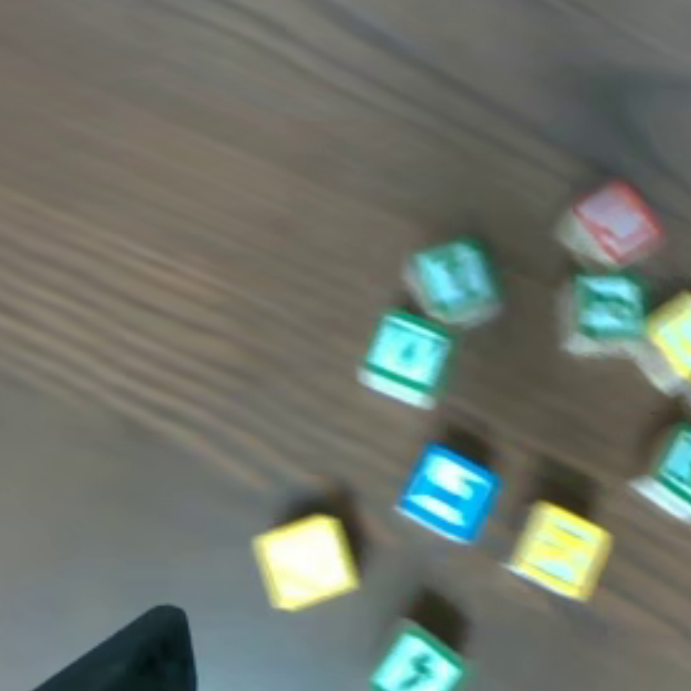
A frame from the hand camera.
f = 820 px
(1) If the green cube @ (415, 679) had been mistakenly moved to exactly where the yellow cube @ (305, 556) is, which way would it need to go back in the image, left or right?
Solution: right
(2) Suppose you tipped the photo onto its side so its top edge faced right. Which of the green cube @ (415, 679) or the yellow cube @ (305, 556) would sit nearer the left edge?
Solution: the green cube
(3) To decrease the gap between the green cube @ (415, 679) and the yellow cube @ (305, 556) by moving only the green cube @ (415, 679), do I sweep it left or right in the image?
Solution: left
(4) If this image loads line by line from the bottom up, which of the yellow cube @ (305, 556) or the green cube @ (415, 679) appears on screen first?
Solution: the green cube
